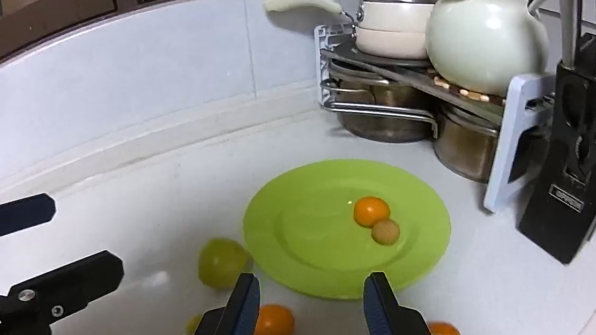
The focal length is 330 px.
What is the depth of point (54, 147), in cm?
44.8
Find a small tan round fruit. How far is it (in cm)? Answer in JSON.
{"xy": [385, 231], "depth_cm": 32.0}
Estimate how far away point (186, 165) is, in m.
0.50
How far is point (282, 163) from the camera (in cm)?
48.4
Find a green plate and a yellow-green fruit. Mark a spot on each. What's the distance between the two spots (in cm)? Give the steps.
Green plate: at (302, 233), depth ≈ 35.2 cm
Yellow-green fruit: at (224, 260), depth ≈ 27.9 cm
Difference across the image ≈ 6.8 cm
Depth difference = 35.2 − 27.9 = 7.3 cm
Straight-line distance = √(difference across the image² + depth difference²) = √(6.8² + 7.3²) = 10.0 cm
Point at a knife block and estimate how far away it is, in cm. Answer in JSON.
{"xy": [552, 221], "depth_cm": 28.6}
